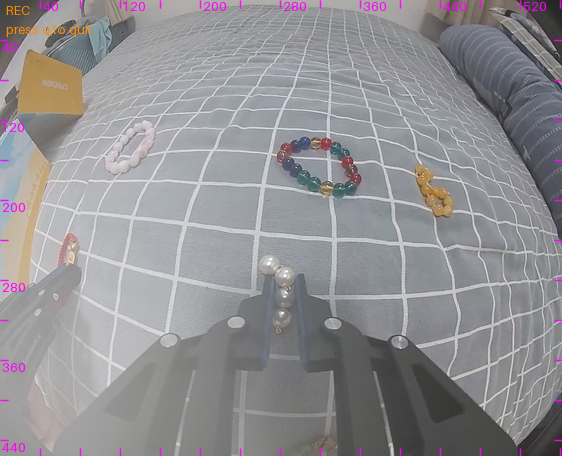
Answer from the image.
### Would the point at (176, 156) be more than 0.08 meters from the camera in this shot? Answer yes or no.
Yes.

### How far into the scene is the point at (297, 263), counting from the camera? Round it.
0.13 meters.

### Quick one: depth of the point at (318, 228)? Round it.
0.14 meters.

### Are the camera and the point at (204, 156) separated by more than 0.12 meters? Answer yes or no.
Yes.

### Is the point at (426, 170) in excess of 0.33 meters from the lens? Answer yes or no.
No.

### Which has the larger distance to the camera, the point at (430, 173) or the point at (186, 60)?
The point at (186, 60).

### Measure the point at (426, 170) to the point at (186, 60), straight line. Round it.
0.49 meters.

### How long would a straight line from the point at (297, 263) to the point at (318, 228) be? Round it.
0.03 meters.

